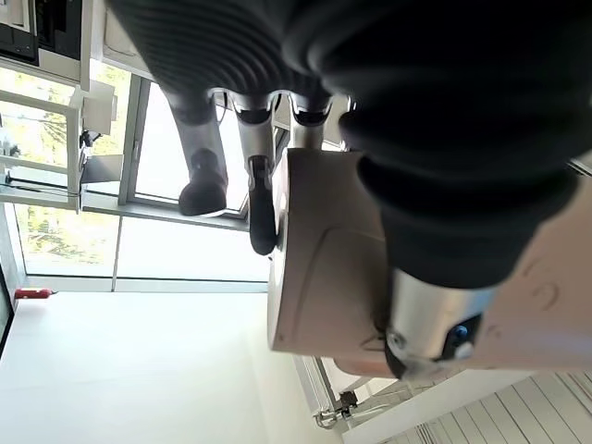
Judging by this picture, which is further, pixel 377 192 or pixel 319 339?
pixel 319 339

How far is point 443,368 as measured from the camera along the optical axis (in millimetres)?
86

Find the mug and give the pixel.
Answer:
(324, 260)

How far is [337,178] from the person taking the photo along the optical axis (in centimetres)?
9.8

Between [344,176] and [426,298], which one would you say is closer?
[426,298]

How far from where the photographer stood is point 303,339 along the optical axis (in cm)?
9.9

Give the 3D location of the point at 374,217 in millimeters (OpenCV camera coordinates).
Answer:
(23, -7, 92)

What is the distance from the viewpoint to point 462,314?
71mm

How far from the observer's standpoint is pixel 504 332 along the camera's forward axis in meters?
0.100

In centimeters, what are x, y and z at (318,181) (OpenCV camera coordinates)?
(0.6, -2.0, 9.8)

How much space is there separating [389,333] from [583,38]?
7.7 cm

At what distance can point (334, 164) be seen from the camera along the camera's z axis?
0.100 m

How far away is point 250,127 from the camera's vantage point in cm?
11.8

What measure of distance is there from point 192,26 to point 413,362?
102mm

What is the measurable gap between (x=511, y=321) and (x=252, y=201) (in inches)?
4.29

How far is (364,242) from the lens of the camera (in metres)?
0.095

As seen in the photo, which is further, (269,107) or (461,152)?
(269,107)
